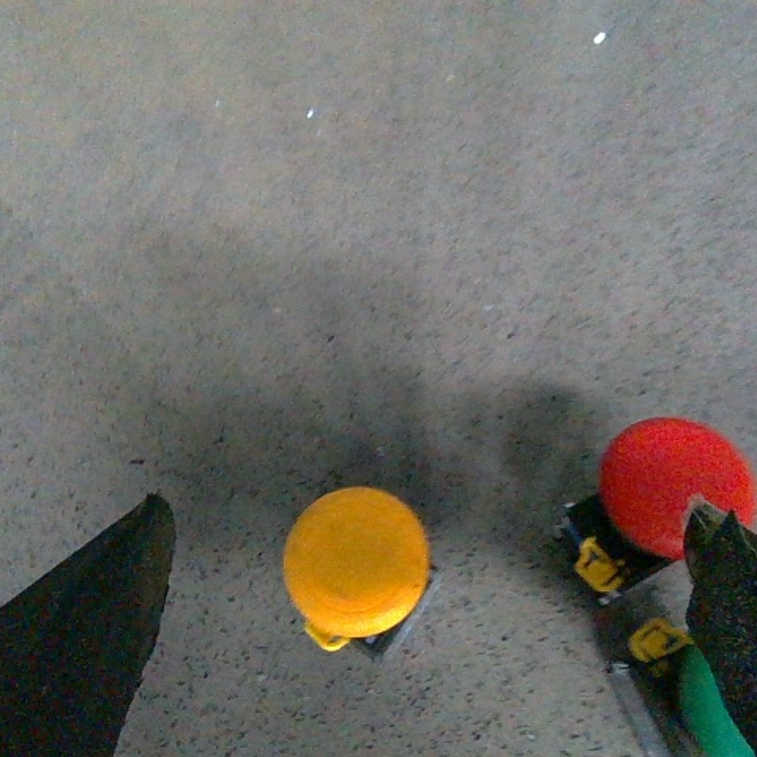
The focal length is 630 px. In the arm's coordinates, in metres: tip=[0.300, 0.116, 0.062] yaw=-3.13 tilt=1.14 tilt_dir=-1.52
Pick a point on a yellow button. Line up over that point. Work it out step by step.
Yellow button: pixel (355, 562)
Going straight down, the gripper lands at: (424, 676)
Offset right in the image ≈ -0.016 m
Offset up in the image ≈ 0.011 m
Image right, in the arm's axes = (cos(yaw), sin(yaw)) = (cos(-3.13), sin(-3.13)) = (-1.000, -0.012)
Image up, in the arm's axes = (-sin(yaw), cos(yaw)) = (0.012, -1.000)
Move = offset right * image right + offset up * image up = -0.016 * (-1.000, -0.012) + 0.011 * (0.012, -1.000) = (0.016, -0.011) m
Goal = tip + move = (0.300, 0.116) + (0.016, -0.011) = (0.316, 0.105) m
Distance to move = sqrt(0.016^2 + (-0.011)^2) = 0.019 m
Lined up to begin with (within 0.02 m)? 0.019 < 0.02, so yes
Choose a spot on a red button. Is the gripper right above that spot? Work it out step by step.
Red button: pixel (675, 488)
Going straight down, the gripper lands at: (424, 676)
Offset right in the image ≈ 0.067 m
Offset up in the image ≈ 0.032 m
Image right, in the arm's axes = (cos(yaw), sin(yaw)) = (cos(-3.13), sin(-3.13)) = (-1.000, -0.012)
Image up, in the arm's axes = (-sin(yaw), cos(yaw)) = (0.012, -1.000)
Move = offset right * image right + offset up * image up = 0.067 * (-1.000, -0.012) + 0.032 * (0.012, -1.000) = (-0.067, -0.033) m
Goal = tip + move = (0.300, 0.116) + (-0.067, -0.033) = (0.233, 0.083) m
Distance to move = sqrt((-0.067)^2 + (-0.033)^2) = 0.075 m
Lined up (within 0.02 m)? 0.075 >= 0.02, so no
